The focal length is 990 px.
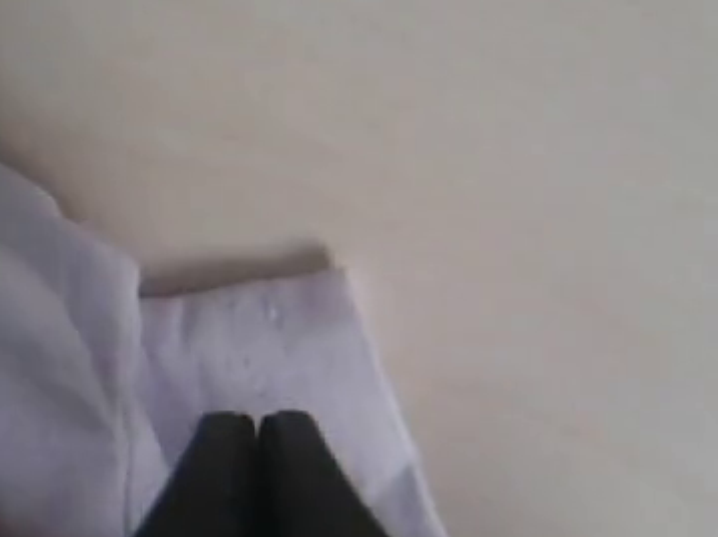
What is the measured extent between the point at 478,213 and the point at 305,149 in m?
0.027

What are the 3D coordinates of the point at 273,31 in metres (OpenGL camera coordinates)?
(-0.012, 0.035, -0.143)

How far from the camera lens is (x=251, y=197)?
0.148 m

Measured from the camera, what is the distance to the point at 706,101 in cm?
14.5

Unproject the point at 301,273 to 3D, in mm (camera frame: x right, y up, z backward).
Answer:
(-9, -1, -150)

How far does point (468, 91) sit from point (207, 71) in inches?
1.51

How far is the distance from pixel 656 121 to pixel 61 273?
0.090 m

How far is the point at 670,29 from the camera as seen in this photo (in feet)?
0.469

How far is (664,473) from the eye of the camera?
0.506ft

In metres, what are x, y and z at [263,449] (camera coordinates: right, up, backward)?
(-0.010, -0.019, -0.105)

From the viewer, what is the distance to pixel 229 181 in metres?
0.148

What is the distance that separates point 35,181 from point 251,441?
0.065 m

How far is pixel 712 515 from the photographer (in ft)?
0.509

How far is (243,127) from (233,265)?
0.021 metres

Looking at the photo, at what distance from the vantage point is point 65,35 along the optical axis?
0.143m

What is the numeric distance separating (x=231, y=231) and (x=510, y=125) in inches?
1.73

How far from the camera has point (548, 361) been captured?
0.152 metres

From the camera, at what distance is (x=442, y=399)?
0.153m
